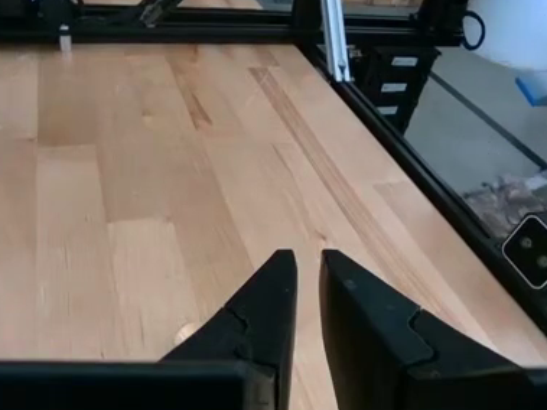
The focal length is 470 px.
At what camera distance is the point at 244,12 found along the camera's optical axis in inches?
26.05

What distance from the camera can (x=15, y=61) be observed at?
0.49 meters

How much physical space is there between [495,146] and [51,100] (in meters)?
2.21

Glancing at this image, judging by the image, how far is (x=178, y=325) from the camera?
11.51 inches

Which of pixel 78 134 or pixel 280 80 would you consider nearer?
pixel 78 134

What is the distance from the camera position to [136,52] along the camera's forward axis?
556mm

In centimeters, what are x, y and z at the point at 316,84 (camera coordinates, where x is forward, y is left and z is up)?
(57.5, -5.3, 14.9)

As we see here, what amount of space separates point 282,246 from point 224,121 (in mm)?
173

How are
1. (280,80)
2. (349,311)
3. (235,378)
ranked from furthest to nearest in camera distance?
(280,80)
(349,311)
(235,378)

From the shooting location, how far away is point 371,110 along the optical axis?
54.2cm

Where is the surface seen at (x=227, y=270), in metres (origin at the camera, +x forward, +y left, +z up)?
(0.332, 0.033, -0.046)

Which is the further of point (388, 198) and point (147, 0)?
point (147, 0)

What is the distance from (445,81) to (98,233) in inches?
107.02

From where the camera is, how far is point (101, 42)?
0.56 meters

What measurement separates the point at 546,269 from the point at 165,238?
0.911 feet

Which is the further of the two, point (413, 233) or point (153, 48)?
point (153, 48)

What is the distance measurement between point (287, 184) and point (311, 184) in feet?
0.07

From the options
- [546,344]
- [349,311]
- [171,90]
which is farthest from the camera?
[171,90]

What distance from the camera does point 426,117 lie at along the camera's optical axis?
2355mm

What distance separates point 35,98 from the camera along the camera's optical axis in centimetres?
44.4

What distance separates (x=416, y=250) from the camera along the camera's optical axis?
1.259 ft

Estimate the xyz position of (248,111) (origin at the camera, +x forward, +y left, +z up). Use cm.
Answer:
(49.8, 2.7, 10.0)

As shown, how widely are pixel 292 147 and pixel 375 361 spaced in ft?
1.32
